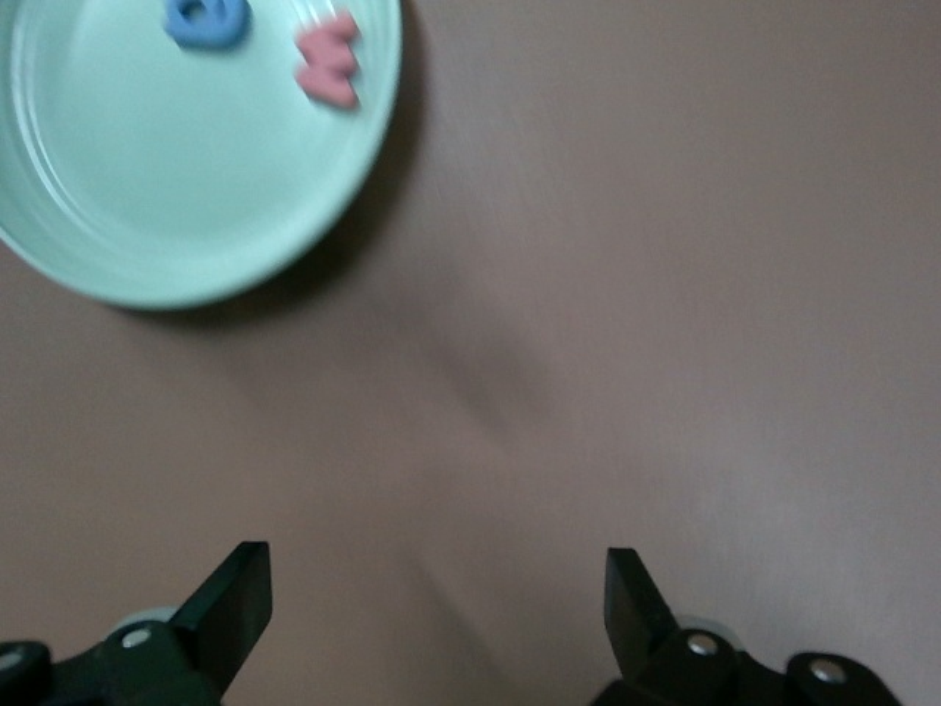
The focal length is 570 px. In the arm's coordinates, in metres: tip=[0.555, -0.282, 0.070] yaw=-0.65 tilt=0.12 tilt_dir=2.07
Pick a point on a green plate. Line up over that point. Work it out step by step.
Green plate: at (168, 172)
Going straight down, the gripper lands at: (471, 498)
Offset right in the picture ≈ -0.128 m
Offset up in the picture ≈ 0.142 m
Picture right, in the arm's axes = (cos(yaw), sin(yaw)) = (cos(-0.65), sin(-0.65)) = (0.796, -0.605)
Picture up, in the arm's axes = (-sin(yaw), cos(yaw)) = (0.605, 0.796)
Move = offset right * picture right + offset up * picture up = -0.128 * (0.796, -0.605) + 0.142 * (0.605, 0.796) = (-0.016, 0.190) m
Goal = tip + move = (0.555, -0.282) + (-0.016, 0.190) = (0.539, -0.092) m
Length of the move = sqrt((-0.016)^2 + 0.190^2) = 0.191 m
Lined up before the move (within 0.02 m)? 0.191 >= 0.02, so no
